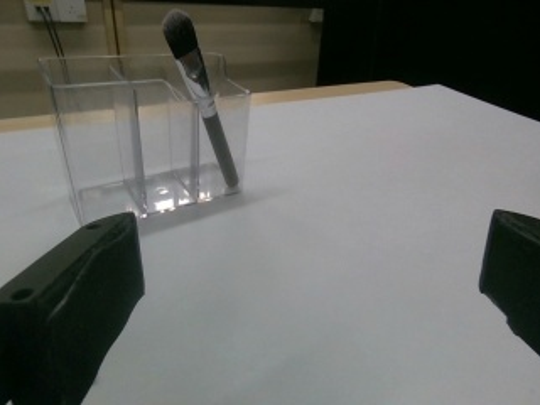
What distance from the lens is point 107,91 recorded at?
0.211m

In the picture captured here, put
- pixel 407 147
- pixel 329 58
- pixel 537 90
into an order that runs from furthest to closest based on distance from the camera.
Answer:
pixel 329 58 → pixel 537 90 → pixel 407 147

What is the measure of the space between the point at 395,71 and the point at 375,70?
11.5cm

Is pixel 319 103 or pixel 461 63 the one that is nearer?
pixel 319 103

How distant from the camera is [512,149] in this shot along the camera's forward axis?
1.502ft

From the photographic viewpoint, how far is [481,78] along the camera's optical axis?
112.0 centimetres

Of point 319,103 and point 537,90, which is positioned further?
point 537,90

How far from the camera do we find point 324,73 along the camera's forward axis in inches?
59.06

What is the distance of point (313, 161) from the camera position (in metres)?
0.378

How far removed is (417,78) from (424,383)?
136.7 cm

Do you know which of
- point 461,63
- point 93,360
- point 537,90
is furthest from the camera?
point 461,63

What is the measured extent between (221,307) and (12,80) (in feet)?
4.497

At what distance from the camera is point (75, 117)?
210 millimetres

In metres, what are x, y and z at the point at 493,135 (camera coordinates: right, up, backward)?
(0.305, 0.091, -0.493)

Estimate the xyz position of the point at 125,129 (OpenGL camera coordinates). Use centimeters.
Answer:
(-8.9, 4.5, -22.7)

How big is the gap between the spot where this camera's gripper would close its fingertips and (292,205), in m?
0.194

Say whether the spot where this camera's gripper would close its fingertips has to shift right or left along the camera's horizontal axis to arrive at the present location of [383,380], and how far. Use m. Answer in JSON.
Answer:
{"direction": "right", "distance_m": 0.046}

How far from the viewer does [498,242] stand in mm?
78

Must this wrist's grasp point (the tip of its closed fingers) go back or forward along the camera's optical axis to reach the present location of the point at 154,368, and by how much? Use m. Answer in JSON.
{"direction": "forward", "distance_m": 0.064}

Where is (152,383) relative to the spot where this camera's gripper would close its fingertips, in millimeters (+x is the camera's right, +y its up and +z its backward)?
(-66, -77, -58)

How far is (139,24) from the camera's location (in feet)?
4.478

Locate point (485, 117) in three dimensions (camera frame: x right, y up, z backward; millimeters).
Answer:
(329, 131, -552)

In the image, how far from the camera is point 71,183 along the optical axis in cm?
22.9

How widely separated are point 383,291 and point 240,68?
1.650 m

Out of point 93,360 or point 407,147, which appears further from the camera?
point 407,147

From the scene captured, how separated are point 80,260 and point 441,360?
0.198 metres
